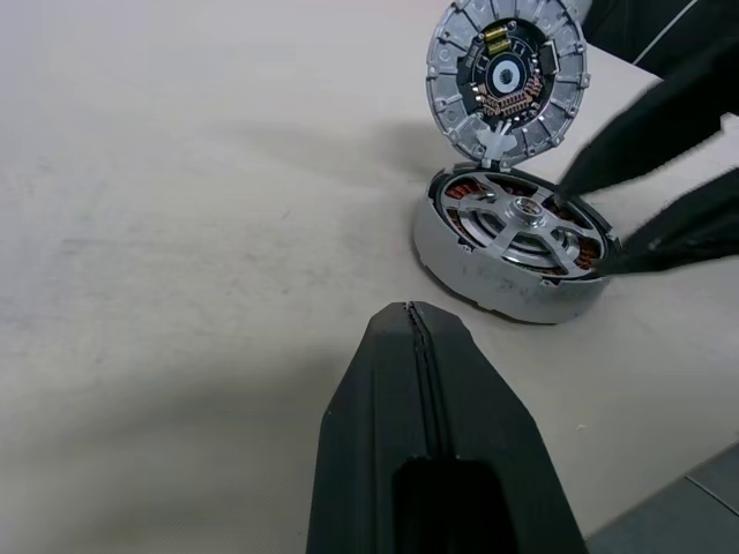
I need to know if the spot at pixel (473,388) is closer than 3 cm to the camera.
No
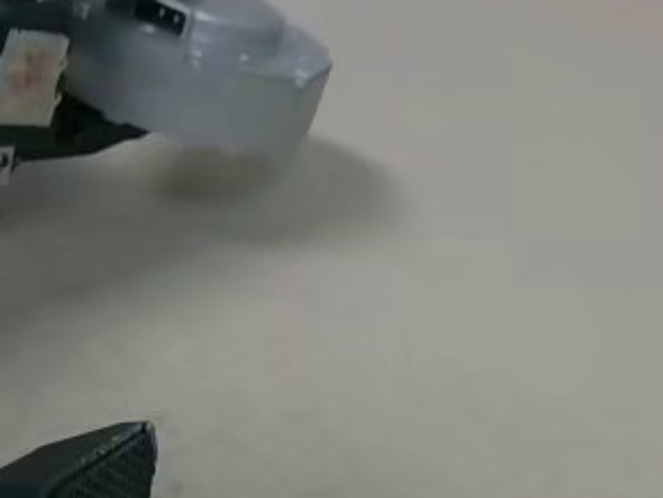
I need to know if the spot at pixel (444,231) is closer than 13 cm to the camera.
No
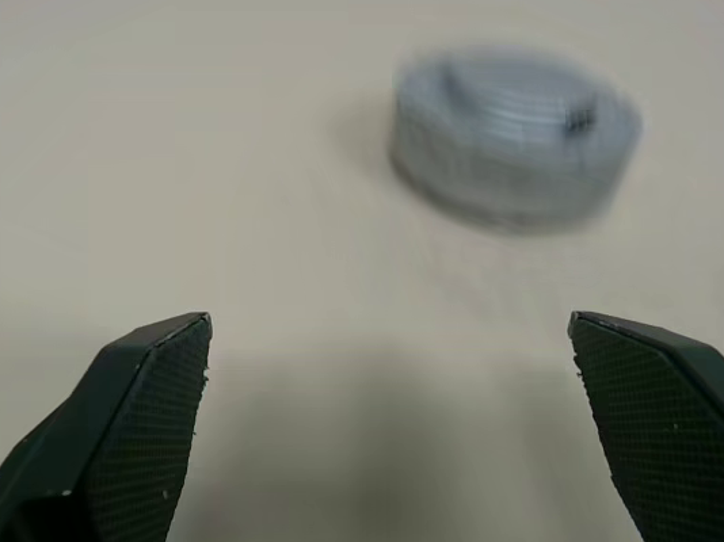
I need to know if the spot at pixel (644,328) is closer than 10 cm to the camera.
Yes
